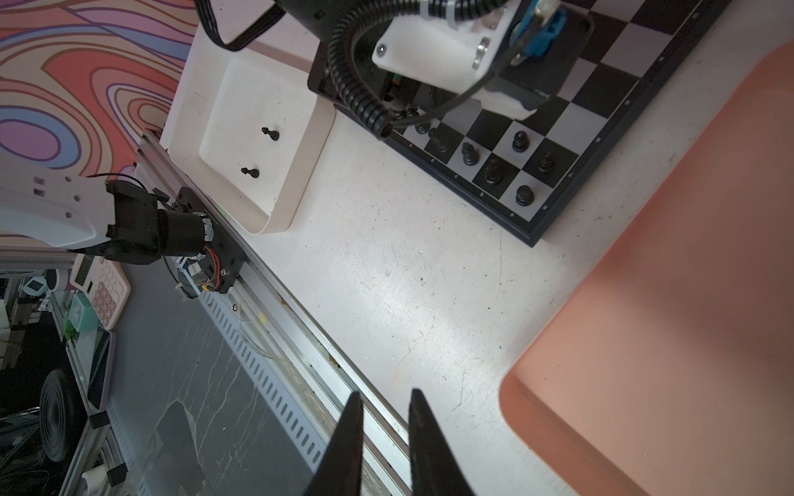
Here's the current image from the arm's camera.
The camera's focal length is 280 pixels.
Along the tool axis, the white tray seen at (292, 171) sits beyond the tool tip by 26 cm.
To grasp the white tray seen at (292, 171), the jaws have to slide left.
